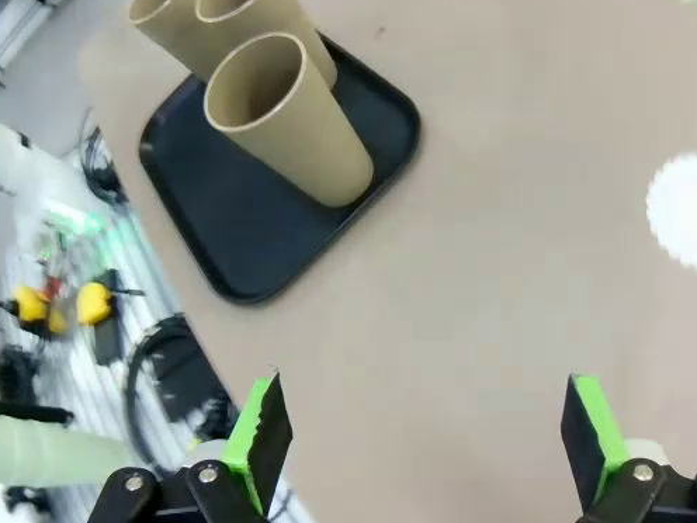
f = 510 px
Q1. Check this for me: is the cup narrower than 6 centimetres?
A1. no

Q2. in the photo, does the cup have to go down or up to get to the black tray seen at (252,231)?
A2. down

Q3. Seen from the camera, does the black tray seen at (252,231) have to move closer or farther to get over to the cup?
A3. closer

